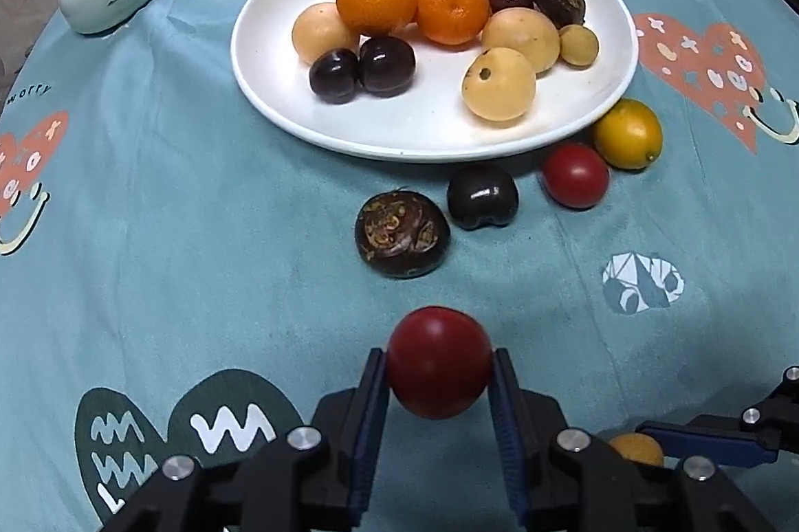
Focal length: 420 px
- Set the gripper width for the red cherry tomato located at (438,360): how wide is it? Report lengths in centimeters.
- 3 cm
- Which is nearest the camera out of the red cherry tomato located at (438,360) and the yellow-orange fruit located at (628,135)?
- The red cherry tomato
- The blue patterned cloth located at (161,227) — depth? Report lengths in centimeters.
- 20 cm
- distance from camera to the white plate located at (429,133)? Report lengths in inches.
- 8 in
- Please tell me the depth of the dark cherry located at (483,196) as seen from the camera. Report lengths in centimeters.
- 19 cm
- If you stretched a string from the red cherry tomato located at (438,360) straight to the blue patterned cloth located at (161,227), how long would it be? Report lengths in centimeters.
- 18 cm
